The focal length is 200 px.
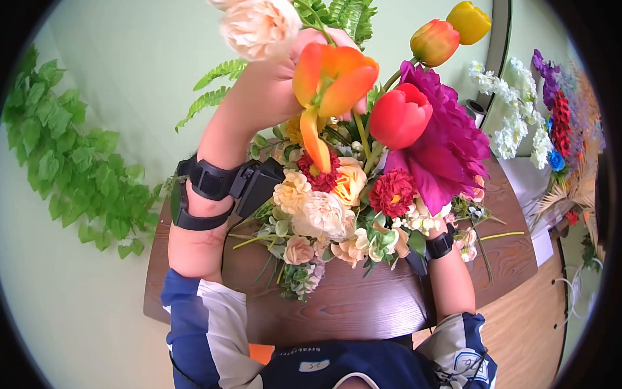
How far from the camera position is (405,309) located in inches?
12.94

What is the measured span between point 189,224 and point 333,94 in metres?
0.174

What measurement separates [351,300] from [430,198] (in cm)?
28.8

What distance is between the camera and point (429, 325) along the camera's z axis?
29.6cm

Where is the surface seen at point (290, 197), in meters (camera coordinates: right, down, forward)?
(-0.018, 0.003, 0.179)

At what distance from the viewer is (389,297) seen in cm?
34.7

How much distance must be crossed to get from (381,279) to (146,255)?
79.3 centimetres

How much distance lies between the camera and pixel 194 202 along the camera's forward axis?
17.5 centimetres

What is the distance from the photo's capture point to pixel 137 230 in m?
0.570

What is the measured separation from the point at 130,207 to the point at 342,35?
2.577ft

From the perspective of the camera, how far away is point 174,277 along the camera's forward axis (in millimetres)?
202

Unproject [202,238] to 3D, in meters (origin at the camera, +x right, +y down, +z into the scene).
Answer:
(-0.118, 0.048, 0.196)

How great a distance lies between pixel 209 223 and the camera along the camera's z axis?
189 millimetres

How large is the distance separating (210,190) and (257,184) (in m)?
0.044

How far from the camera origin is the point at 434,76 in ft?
0.494

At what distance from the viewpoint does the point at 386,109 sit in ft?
0.347

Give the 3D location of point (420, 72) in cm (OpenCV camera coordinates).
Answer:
(10.4, -11.4, 14.4)
